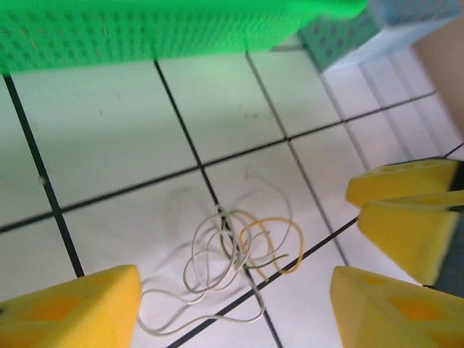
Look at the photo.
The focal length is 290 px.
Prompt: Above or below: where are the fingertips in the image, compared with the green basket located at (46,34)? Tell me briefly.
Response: In the image, the fingertips are below the green basket located at (46,34).

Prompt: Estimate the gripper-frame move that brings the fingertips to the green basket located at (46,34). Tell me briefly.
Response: You'd move 0.093m left, 0.072m up and 0.086m forward.

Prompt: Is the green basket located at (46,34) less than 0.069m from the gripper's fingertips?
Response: no

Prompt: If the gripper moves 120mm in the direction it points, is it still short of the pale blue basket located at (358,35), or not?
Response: yes

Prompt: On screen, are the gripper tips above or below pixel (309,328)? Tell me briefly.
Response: The gripper tips appear above pixel (309,328) in the photo.

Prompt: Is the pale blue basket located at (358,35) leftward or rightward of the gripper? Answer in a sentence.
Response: For alignment with the pale blue basket located at (358,35), the direction of travel is right.

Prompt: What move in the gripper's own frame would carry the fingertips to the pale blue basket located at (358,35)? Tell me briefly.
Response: Move the gripper 0.127m right, 0.071m up and 0.253m forward.

